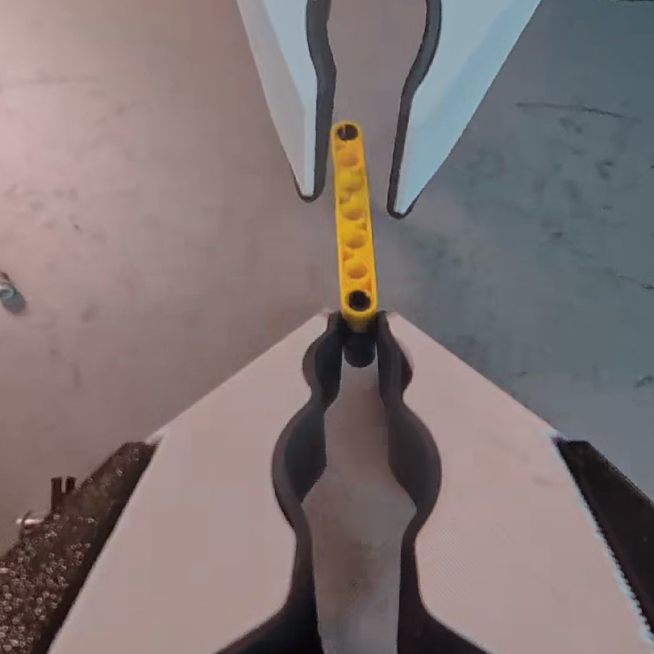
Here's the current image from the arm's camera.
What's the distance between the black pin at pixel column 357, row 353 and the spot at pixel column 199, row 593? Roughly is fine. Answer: From the black pin at pixel column 357, row 353 to the spot at pixel column 199, row 593 it is 8 centimetres.
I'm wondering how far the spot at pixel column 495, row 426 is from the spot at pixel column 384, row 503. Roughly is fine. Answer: The 3D distance between the spot at pixel column 384, row 503 and the spot at pixel column 495, row 426 comes to 6 centimetres.
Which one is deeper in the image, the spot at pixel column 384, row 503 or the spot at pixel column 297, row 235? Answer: In this photo, of the spot at pixel column 297, row 235 and the spot at pixel column 384, row 503, the more distant one is the spot at pixel column 297, row 235.
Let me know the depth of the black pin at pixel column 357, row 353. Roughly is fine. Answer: From where the picture was taken, the black pin at pixel column 357, row 353 is about 15 centimetres away.
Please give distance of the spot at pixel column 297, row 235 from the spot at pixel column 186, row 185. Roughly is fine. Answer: As the crow flies, the spot at pixel column 297, row 235 to the spot at pixel column 186, row 185 is 4 centimetres.
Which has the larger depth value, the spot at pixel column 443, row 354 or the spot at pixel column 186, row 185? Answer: Checking the spot at pixel column 443, row 354 against the spot at pixel column 186, row 185, the farther from the camera turns out to be the spot at pixel column 186, row 185.
